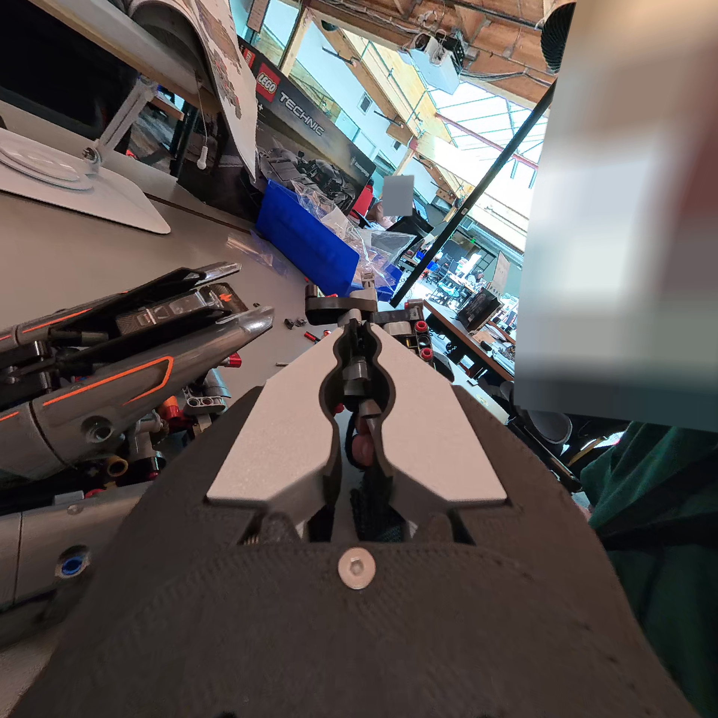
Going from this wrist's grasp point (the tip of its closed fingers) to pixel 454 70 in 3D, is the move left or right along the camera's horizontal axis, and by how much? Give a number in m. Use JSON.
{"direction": "right", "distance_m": 1.210}

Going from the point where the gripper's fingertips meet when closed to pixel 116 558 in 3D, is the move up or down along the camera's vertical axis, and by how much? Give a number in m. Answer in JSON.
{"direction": "down", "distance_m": 0.051}

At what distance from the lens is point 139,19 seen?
0.281m

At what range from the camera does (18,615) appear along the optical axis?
0.308 ft

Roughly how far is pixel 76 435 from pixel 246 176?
2.128 feet

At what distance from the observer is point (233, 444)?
7.5cm

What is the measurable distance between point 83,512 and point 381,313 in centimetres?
15.5

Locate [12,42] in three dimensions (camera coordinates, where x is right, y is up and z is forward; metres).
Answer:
(-0.864, 0.791, 0.752)

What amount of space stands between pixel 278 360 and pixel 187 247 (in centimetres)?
22.5

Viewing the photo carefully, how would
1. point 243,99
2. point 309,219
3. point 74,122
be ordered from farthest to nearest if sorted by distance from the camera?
1. point 74,122
2. point 309,219
3. point 243,99

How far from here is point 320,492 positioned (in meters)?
0.071

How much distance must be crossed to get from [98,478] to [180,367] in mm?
66

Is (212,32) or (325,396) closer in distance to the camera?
(325,396)

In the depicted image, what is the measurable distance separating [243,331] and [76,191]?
39.2 cm

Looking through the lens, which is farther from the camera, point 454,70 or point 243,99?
point 454,70

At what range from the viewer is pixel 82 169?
1.268 feet

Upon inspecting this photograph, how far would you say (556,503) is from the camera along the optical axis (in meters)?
0.062

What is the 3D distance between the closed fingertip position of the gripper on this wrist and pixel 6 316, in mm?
226

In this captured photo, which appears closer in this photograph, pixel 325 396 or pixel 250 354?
pixel 325 396

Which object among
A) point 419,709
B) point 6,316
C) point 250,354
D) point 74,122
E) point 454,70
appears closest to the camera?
point 419,709

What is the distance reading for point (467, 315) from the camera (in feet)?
6.675

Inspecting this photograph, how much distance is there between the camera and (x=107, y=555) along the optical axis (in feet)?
0.178

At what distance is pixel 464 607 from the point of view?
4.5cm

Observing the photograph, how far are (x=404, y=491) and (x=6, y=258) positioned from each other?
12.97 inches

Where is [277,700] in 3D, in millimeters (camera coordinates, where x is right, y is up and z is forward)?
(-10, -42, 37)

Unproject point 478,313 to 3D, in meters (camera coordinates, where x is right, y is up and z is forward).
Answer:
(0.768, 0.290, 1.942)

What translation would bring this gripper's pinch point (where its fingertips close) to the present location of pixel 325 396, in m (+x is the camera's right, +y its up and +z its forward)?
(-0.010, -0.027, -0.060)
